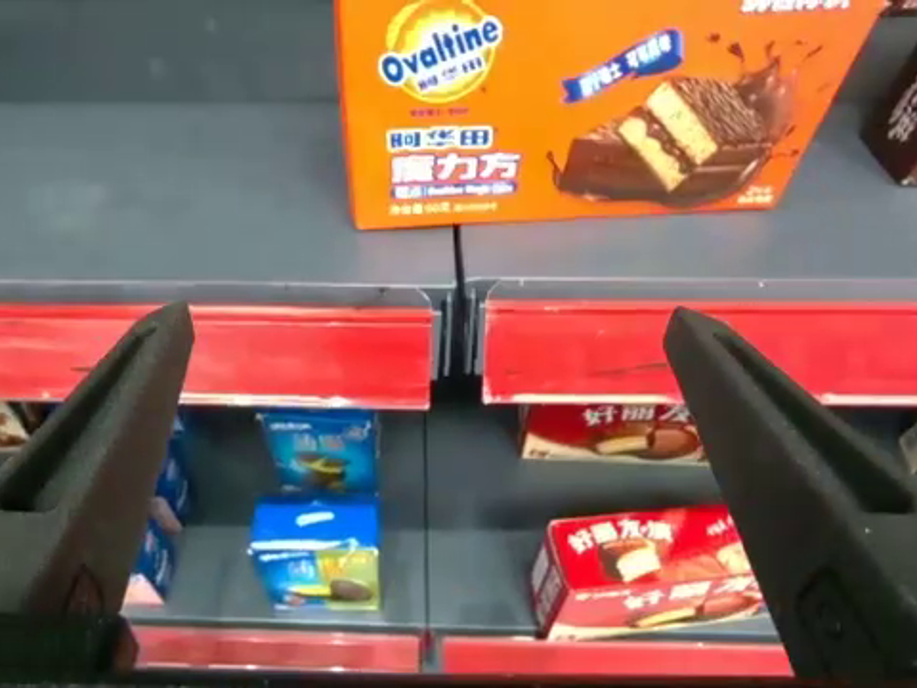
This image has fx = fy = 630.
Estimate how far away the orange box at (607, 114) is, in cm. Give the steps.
Physical span ≈ 17.2 cm
Endpoints: (342, 114), (824, 114)
Span in pixels = 824 - 342 = 482 px
Distance from the camera = focal length · physical span / span in pixels = 630 · 17.2 / 482 = 22.5 cm
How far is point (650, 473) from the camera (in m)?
0.62
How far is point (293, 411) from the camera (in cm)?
52.5
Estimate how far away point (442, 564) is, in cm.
57.5
